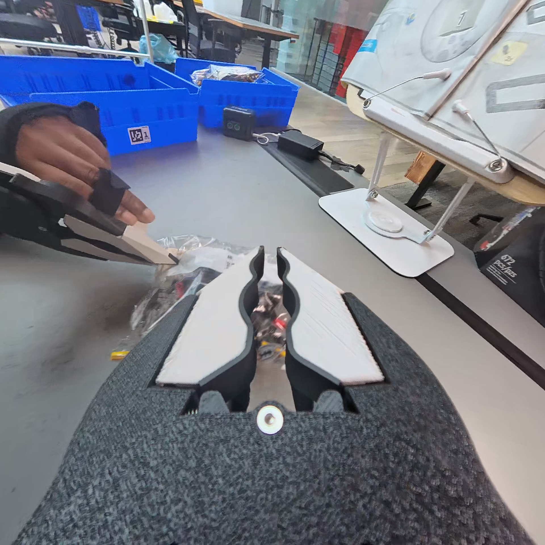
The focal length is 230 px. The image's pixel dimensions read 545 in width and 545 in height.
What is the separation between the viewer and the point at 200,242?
0.255m

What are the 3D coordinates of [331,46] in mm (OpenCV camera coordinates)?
(1085, -4140, 4193)

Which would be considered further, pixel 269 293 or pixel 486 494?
pixel 269 293

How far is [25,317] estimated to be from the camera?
0.729 feet

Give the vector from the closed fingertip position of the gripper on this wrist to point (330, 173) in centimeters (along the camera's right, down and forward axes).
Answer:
(13.7, -22.0, 39.1)

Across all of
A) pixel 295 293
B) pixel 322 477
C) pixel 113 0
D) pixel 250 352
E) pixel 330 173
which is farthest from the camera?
pixel 113 0

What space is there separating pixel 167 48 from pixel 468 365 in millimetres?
3015

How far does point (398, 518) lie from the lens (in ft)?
0.127

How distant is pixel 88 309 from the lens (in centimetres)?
23.7

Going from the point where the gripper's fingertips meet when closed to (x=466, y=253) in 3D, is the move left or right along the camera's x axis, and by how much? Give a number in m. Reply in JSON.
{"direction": "right", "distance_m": 0.353}

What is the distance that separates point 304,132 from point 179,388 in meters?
3.233

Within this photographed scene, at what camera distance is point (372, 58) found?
1.121 feet

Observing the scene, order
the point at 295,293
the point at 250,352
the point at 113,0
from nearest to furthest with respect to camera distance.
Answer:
the point at 250,352 → the point at 295,293 → the point at 113,0

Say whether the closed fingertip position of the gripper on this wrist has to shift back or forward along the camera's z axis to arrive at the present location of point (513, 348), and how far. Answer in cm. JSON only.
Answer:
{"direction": "forward", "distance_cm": 13.9}

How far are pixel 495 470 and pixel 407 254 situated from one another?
27.3 centimetres

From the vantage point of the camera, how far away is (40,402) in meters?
0.182

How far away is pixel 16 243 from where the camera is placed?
10.81 inches

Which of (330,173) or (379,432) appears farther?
(330,173)

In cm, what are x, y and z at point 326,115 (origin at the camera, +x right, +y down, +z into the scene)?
(81.7, -237.9, 345.5)

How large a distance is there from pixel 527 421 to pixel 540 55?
35.8cm

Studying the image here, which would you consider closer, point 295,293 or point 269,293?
point 295,293

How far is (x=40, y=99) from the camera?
0.321m

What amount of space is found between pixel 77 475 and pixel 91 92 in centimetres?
50.5

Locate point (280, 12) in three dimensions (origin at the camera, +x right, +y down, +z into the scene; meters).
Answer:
(0.164, -5.462, 4.812)

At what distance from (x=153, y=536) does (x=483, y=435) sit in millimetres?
307

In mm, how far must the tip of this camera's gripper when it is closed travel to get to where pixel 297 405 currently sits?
149

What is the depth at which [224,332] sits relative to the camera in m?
0.078
